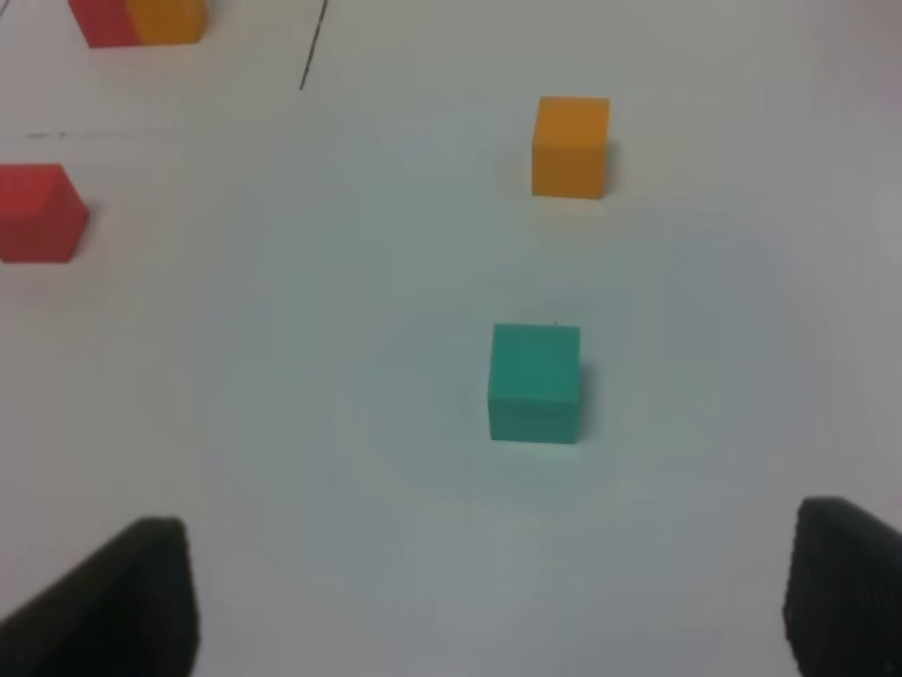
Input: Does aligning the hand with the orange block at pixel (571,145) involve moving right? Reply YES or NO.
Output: YES
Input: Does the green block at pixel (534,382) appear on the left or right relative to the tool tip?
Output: Going by the photo, right.
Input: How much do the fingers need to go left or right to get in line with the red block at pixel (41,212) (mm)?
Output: 219 mm left, roughly.
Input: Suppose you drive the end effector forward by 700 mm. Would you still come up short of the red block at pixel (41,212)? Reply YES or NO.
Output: NO
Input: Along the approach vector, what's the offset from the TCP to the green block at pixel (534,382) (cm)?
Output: 24.9 cm ahead.
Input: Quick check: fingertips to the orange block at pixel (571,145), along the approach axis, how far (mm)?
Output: About 378 mm along the axis.
